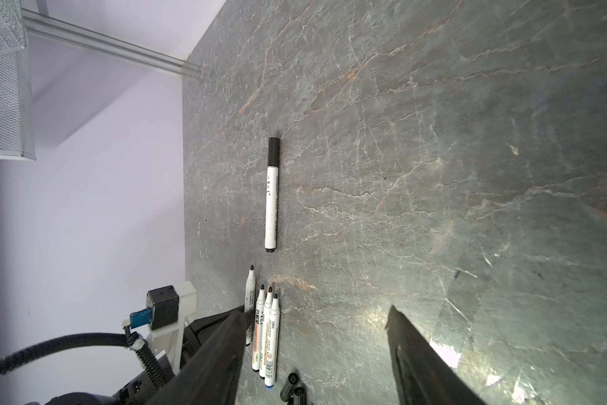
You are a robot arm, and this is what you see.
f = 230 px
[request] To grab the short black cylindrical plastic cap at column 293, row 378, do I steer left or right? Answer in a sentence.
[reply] Relative to the gripper, the short black cylindrical plastic cap at column 293, row 378 is on the left.
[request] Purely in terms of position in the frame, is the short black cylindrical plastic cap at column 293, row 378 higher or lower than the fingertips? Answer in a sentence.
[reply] In the frame, the short black cylindrical plastic cap at column 293, row 378 appears lower than the fingertips.
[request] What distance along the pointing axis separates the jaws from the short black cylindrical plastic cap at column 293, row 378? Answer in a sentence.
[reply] The along-axis distance from the fingertips to the short black cylindrical plastic cap at column 293, row 378 works out to 3.5 in.
